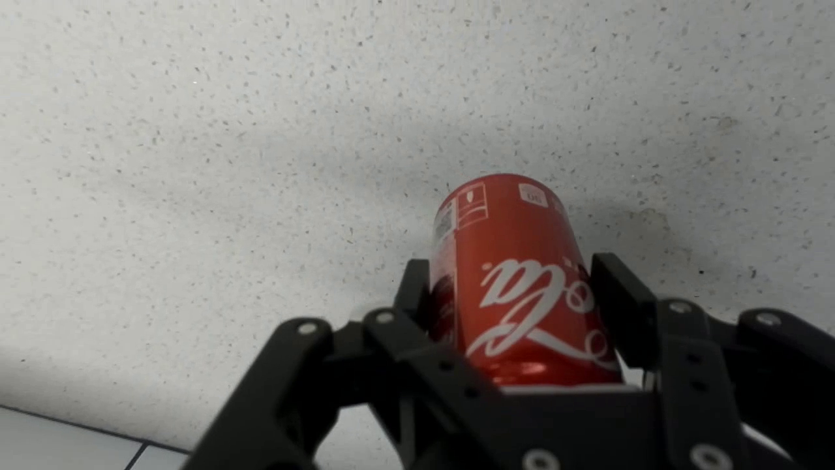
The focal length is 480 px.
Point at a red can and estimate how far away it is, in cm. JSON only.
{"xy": [517, 318], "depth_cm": 12.8}
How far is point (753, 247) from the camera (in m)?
0.280
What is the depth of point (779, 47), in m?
0.230
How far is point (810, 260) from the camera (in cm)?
27.9
